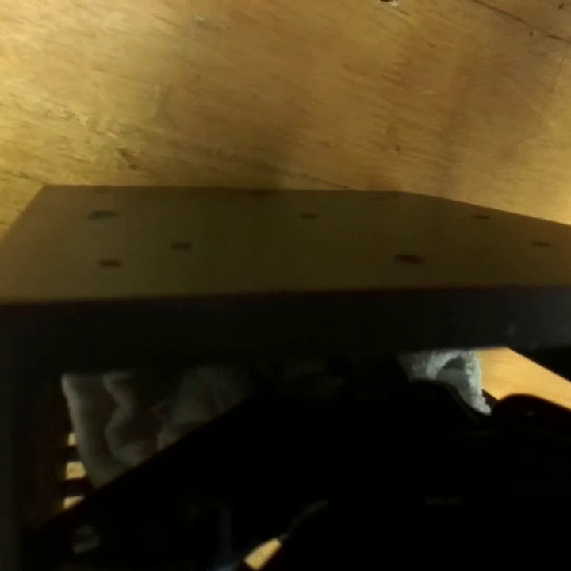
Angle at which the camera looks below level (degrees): 66
